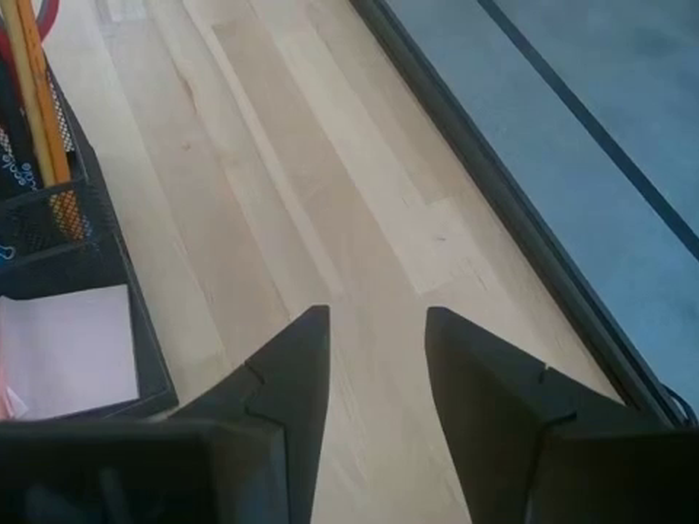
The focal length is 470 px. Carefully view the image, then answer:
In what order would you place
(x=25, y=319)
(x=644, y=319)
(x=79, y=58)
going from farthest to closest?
(x=644, y=319) > (x=79, y=58) > (x=25, y=319)

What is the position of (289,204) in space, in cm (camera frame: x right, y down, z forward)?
(-4.5, -4.3, 35.5)

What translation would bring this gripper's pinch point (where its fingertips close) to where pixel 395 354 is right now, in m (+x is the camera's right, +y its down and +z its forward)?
(0.024, 0.044, 0.210)

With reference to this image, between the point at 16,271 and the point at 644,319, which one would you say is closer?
the point at 16,271

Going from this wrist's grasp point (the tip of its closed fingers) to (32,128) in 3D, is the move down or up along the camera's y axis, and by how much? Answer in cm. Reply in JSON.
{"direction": "up", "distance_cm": 9.1}

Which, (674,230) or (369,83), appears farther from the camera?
(674,230)

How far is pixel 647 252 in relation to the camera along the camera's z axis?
1.429 m

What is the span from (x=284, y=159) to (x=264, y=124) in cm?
3.8

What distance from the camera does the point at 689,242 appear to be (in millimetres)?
1476

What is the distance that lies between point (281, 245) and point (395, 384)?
0.124m

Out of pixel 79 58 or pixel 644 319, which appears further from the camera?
pixel 644 319

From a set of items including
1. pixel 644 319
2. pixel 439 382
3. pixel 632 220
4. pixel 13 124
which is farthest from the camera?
pixel 632 220

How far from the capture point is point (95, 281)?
29.2 cm

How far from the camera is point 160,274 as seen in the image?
12.41 inches

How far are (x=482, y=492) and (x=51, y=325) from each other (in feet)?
0.915

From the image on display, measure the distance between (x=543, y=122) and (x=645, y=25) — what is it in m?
0.807

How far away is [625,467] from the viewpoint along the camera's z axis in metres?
0.044

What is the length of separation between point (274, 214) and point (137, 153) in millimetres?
114

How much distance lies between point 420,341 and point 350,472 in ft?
0.315

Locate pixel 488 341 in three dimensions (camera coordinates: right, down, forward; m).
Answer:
(0.025, 0.014, 0.086)

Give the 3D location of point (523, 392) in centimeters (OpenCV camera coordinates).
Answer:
(2.4, 1.8, 6.7)

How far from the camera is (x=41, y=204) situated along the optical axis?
24.8cm

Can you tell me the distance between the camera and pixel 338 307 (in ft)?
1.072

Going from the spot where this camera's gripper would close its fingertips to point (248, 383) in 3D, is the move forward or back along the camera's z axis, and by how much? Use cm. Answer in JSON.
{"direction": "back", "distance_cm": 3.9}

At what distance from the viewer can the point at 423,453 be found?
295 millimetres

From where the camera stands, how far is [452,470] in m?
0.293

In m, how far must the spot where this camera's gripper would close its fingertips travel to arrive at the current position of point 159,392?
0.206
